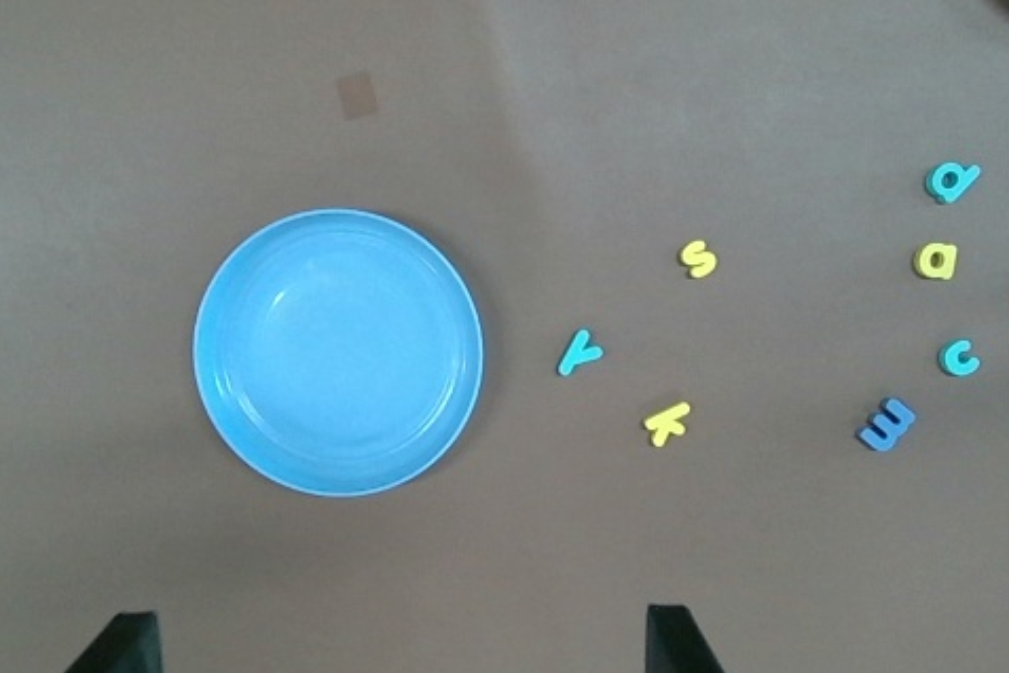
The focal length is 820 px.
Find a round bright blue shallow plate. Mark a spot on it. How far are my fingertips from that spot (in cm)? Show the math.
Where the fingertips would meet: pixel (407, 624), depth ≈ 16.4 cm
Round bright blue shallow plate: pixel (337, 331), depth ≈ 57.7 cm
Ahead = object depth − fingertip depth = 57.7 − 16.4 = 41.3 cm
Right of the fingertips ≈ -7.5 cm
Down from the fingertips ≈ -5.0 cm
Distance = √(ahead² + right² + down²) = √(41.3² + (-7.5)² + (-5.0)²) = 42.3 cm
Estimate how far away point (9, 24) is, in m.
0.562
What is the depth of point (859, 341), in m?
0.580
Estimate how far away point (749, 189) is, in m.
0.571
